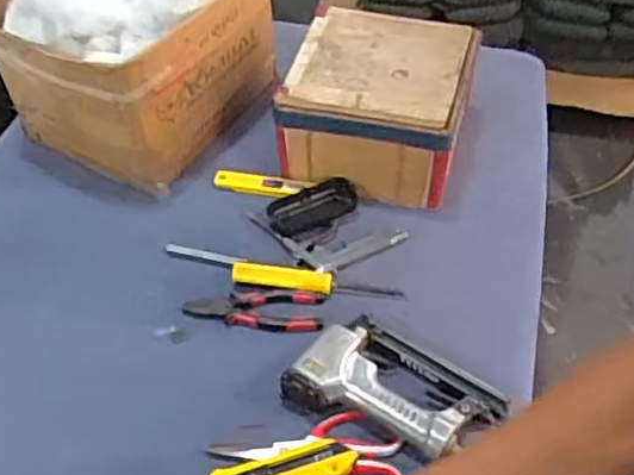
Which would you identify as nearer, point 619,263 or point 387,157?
point 387,157

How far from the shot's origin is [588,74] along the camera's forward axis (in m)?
2.097

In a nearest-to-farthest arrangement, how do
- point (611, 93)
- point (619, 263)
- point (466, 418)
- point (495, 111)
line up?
point (466, 418), point (495, 111), point (619, 263), point (611, 93)

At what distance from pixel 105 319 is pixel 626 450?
0.579 m

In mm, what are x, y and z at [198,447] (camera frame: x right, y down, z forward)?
(-118, 208, 718)

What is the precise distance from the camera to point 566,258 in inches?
72.93

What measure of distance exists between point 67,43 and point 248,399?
1.587ft

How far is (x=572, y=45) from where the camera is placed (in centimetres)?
205.1

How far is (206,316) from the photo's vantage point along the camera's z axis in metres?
0.821

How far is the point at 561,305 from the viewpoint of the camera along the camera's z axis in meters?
1.769

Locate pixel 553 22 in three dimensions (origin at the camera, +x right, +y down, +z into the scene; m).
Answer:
(0.627, -0.570, 2.008)

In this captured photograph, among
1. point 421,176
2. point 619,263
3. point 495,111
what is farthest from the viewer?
point 619,263

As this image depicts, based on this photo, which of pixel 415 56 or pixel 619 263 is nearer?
pixel 415 56

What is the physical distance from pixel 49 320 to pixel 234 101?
1.314ft

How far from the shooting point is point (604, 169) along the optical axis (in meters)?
2.037

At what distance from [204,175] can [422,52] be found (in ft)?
1.052

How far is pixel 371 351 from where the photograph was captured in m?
0.783

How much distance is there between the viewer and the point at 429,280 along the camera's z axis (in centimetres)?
84.6

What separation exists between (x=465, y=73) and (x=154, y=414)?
0.539 m

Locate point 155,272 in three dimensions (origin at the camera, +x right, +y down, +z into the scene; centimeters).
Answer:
(-19.3, 4.2, 87.4)

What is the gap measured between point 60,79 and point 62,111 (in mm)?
61

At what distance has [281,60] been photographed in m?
1.111

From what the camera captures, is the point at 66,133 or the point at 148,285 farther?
the point at 66,133
